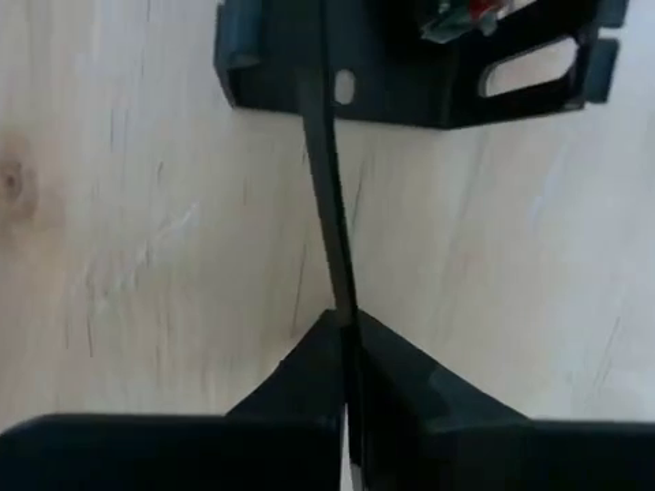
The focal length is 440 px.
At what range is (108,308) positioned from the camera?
0.306ft

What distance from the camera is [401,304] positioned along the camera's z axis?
10.6cm

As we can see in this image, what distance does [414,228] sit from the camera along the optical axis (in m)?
0.103

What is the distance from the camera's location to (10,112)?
3.22 inches

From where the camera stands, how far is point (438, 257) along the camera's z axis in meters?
0.106

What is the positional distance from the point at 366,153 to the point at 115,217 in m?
0.055

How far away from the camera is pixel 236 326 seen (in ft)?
0.328

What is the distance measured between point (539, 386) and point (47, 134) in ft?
0.428

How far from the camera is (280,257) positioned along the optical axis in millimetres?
98

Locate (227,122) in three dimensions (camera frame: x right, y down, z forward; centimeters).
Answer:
(-2.1, -2.6, 9.0)

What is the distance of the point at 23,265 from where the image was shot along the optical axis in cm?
8.8

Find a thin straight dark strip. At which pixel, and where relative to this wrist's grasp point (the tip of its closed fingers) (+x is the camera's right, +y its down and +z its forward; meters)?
[326, 217], offset (-0.001, -0.026, -0.011)

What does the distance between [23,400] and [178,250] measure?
0.164 ft

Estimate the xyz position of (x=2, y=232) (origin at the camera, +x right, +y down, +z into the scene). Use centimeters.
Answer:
(-6.8, -0.3, 8.6)

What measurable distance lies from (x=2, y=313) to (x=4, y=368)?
13 millimetres
